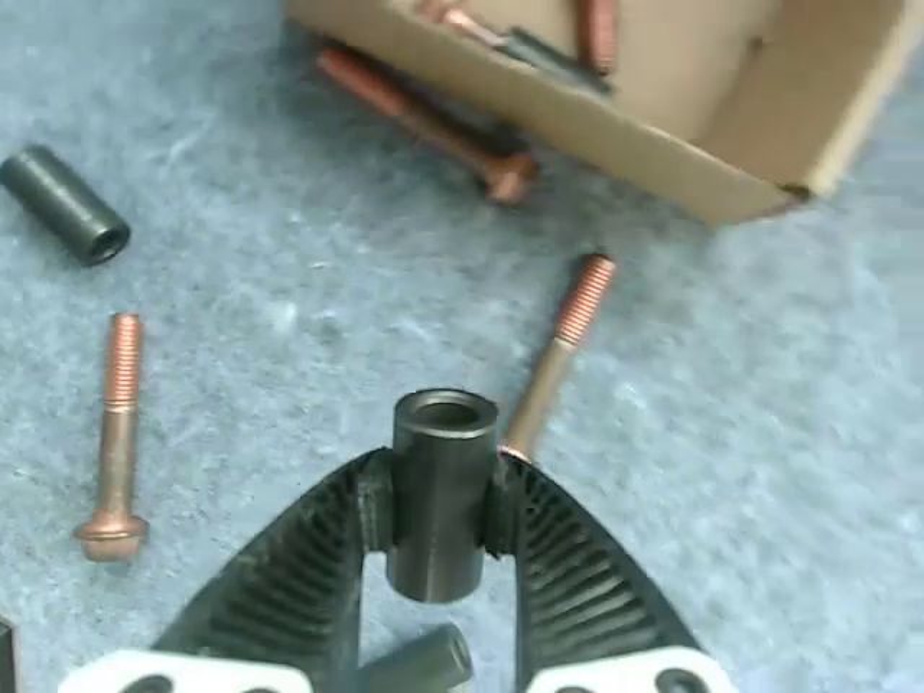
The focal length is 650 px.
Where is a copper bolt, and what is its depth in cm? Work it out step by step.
Pixel: (113, 533)
Opposite edges: (105, 561), (141, 352)
Apparent size = sqrt((141 - 105)^2 + (561 - 352)^2) = 212 px
Real size: about 6.4 cm
Distance = focal length * real size / apparent size = 650 * 6.4 / 212 = 19.6 cm
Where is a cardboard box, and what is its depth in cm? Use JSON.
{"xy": [739, 111], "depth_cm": 19.0}
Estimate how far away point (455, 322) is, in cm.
20.4
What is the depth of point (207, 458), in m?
0.21
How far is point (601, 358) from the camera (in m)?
0.20
